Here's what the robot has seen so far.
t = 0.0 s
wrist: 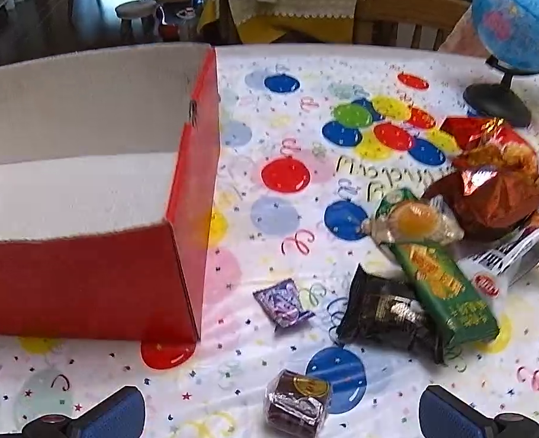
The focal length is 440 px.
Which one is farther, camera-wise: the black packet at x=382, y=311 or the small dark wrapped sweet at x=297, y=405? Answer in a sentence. Seen from the camera, of the black packet at x=382, y=311 and the small dark wrapped sweet at x=297, y=405 the further one is the black packet.
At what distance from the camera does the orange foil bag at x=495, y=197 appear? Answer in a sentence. Measured from the camera, the orange foil bag at x=495, y=197 is 300 millimeters away.
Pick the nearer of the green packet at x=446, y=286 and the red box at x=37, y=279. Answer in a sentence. Out of the green packet at x=446, y=286 and the red box at x=37, y=279, closest to the camera is the red box.
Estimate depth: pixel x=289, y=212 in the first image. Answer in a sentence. The camera depth at pixel x=289, y=212 in the first image is 358 millimeters.
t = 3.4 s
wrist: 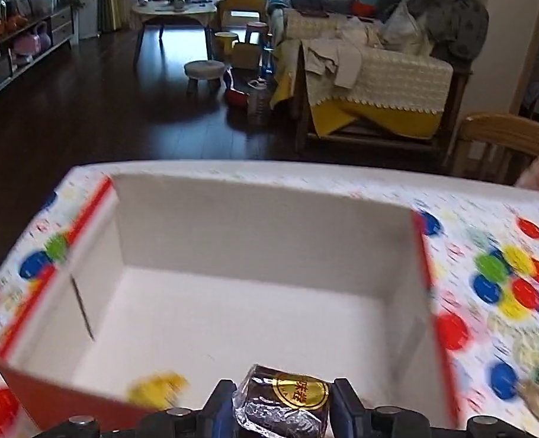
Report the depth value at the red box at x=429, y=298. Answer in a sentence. Measured from the camera, the red box at x=429, y=298 is 296 millimeters away.
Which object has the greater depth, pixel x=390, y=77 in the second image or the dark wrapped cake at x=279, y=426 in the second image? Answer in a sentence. Ranking pixel x=390, y=77 in the second image and the dark wrapped cake at x=279, y=426 in the second image by depth, the farther comes out as pixel x=390, y=77 in the second image.
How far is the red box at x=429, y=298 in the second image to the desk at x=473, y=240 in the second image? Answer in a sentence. The vector from the red box at x=429, y=298 in the second image to the desk at x=473, y=240 in the second image has a length of 276 millimeters.
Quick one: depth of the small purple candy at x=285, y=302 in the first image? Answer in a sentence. The distance between the camera and the small purple candy at x=285, y=302 in the first image comes out to 286 millimeters.
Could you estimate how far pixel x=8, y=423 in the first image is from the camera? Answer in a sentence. The depth of pixel x=8, y=423 in the first image is 221 millimeters.
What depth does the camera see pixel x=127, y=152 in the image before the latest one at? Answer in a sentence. Seen from the camera, pixel x=127, y=152 in the image before the latest one lies at a depth of 411 millimeters.
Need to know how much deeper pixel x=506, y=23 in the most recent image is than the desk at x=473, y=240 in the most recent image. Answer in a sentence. Along the optical axis, pixel x=506, y=23 in the most recent image lies beyond the desk at x=473, y=240 in the most recent image by 1285 millimeters.
